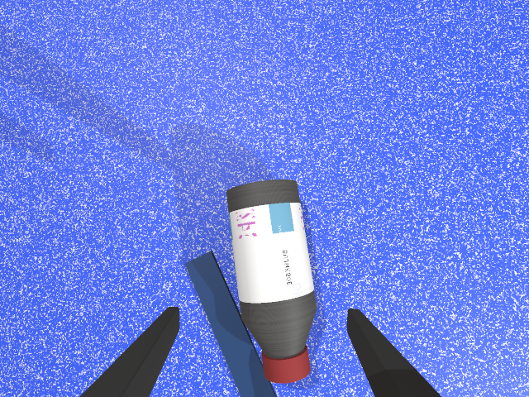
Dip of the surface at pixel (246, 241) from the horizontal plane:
31°
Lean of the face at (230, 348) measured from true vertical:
90°
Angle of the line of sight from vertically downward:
9°
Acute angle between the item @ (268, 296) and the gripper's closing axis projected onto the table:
81°
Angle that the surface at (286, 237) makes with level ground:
28°
